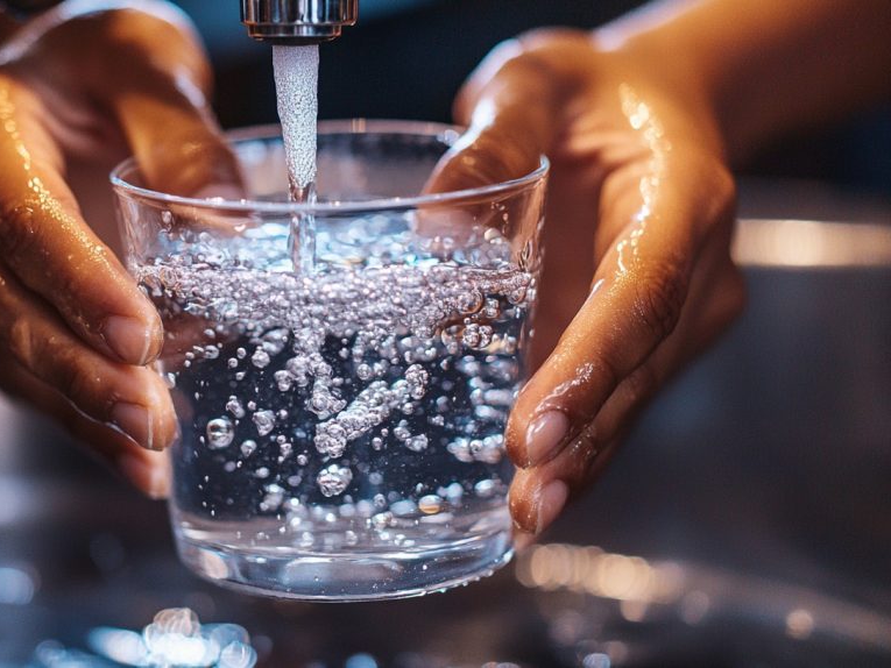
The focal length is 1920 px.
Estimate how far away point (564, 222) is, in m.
0.504
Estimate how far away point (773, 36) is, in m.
0.554
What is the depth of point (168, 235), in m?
0.390
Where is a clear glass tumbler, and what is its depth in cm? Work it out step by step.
Pixel: (341, 363)
Opposite edges: (338, 123), (345, 599)
Size in pixels = sqrt((345 - 338)^2 + (599 - 123)^2) = 476 px
Physical size: about 9.6 cm
Depth = focal length * physical size / size in pixels = 1920 * 9.6 / 476 = 38.7 cm
